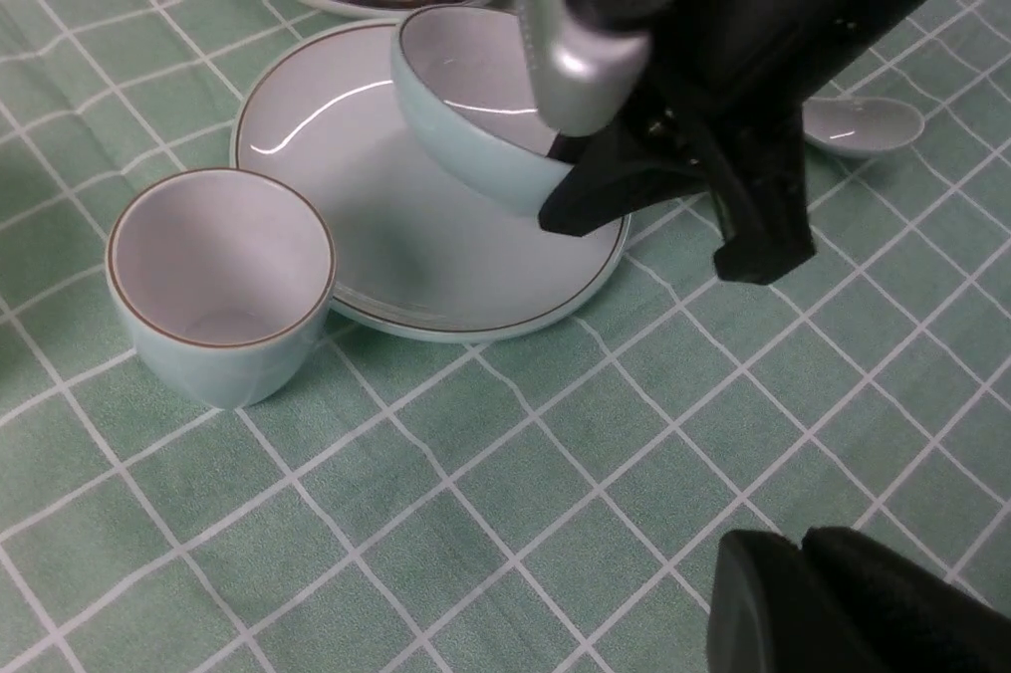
**Which side should I shove the pale blue cup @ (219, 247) from, left or right, so it slides out of the frame across the more distant side edge?**
left

**Looking at a transparency of this image from its reverse side, is the pale blue cup to the left or right?**
right

